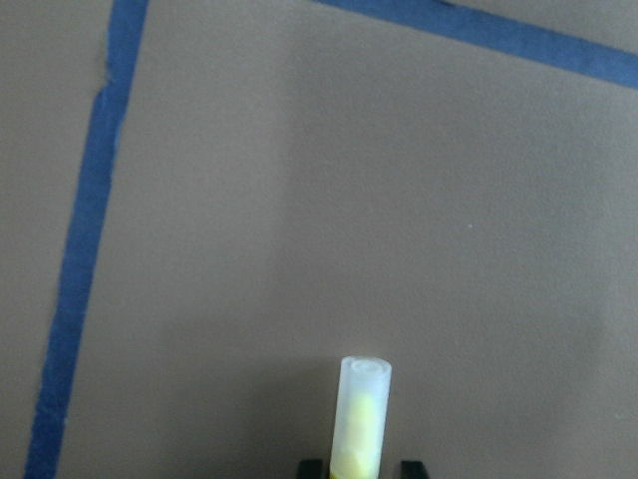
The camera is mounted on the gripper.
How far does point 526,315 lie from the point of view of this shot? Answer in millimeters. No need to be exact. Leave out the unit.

153

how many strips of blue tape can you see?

there are two strips of blue tape.

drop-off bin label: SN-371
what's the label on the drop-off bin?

SN-371

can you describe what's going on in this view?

the camera is looking down at a plain greyish-brown surface with blue tape running along the left and top. a pale, whitish tube-like object with a yellowish part sits at the bottom, between two dark tips that look like gripper fingers. the picture is a bit dim and blurry.

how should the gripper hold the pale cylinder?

close gently on its sides with just enough pressure to keep it from slipping or rolling.

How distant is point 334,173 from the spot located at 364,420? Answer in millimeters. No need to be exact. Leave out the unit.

78

